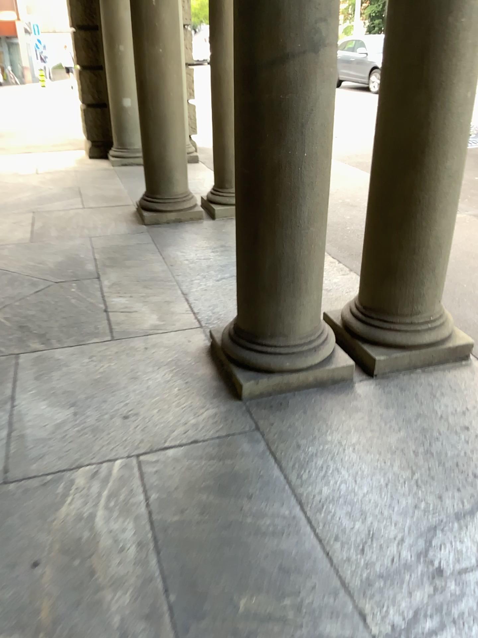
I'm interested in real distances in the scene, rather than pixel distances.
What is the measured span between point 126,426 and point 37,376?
650mm

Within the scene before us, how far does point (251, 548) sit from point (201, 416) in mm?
732

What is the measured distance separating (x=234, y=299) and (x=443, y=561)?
6.54 ft

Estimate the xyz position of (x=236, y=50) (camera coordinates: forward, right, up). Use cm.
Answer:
(204, -1, 100)

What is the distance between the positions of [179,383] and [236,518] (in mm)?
882

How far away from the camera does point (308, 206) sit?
2205 millimetres

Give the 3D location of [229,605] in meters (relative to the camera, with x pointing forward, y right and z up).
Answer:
(1.53, -0.03, -0.84)

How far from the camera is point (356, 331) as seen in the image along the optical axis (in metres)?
2.73

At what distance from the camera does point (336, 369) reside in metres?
2.56

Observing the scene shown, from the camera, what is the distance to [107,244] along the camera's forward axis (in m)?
4.45

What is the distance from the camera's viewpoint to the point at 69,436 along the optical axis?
2.21 m

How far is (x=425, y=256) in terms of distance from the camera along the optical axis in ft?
8.24

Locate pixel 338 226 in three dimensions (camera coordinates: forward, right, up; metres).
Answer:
(4.65, 0.88, 0.74)

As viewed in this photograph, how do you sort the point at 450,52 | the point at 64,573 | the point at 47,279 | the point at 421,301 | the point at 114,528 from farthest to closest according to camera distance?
1. the point at 47,279
2. the point at 421,301
3. the point at 450,52
4. the point at 114,528
5. the point at 64,573

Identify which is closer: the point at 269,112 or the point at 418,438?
the point at 269,112

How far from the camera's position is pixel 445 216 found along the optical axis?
7.92 ft

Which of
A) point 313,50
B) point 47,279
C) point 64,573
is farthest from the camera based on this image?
point 47,279

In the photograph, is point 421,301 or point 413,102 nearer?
point 413,102

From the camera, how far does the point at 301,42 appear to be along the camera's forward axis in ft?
6.25

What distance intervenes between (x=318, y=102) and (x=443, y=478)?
1501 millimetres

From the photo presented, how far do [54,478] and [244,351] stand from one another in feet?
3.16

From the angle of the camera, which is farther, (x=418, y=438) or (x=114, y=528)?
(x=418, y=438)

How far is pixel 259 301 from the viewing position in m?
2.41
